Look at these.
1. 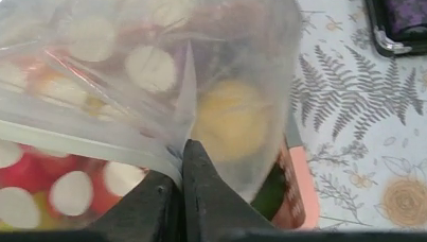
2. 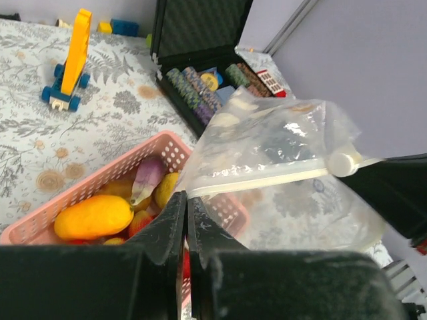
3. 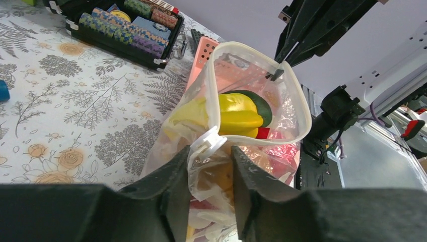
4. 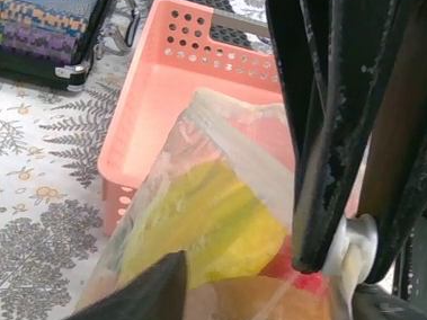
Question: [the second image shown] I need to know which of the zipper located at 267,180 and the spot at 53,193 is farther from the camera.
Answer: spot at 53,193

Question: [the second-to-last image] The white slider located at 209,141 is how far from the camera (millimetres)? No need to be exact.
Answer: 130

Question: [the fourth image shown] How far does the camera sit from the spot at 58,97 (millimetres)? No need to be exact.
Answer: 529

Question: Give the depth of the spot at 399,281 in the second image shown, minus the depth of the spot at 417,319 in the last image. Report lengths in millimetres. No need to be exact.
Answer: 615

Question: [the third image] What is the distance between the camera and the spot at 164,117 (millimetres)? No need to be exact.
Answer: 410

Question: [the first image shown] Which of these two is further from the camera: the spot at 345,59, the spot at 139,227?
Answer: spot at 345,59

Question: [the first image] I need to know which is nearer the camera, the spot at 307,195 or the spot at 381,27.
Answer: spot at 307,195

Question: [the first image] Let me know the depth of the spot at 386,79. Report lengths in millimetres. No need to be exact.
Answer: 457

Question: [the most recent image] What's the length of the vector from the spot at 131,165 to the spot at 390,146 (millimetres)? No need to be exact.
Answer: 392

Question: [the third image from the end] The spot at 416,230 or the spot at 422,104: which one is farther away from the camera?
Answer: spot at 422,104

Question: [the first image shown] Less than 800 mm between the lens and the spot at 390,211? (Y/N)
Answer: Y

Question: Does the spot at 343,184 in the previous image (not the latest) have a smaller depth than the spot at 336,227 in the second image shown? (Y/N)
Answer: N

